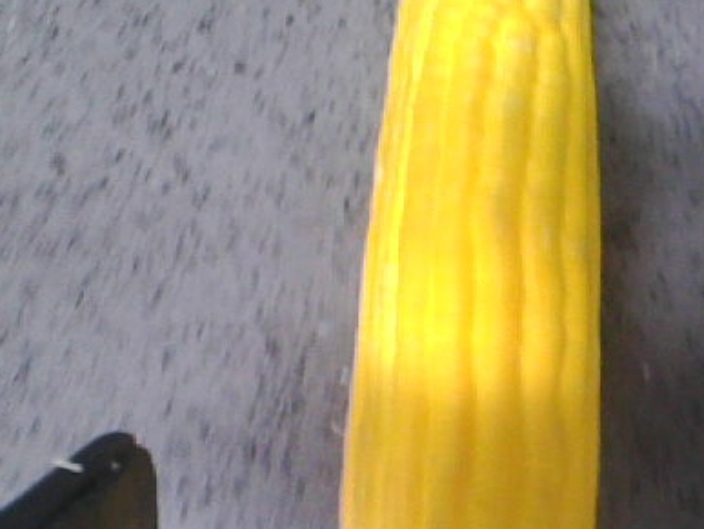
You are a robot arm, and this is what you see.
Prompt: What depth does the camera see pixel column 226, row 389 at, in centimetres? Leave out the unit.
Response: 21.3

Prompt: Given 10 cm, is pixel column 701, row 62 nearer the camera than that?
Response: no

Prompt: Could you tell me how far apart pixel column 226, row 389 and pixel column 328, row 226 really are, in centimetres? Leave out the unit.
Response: 4.5

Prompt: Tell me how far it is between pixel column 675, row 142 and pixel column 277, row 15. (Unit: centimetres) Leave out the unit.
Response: 10.5

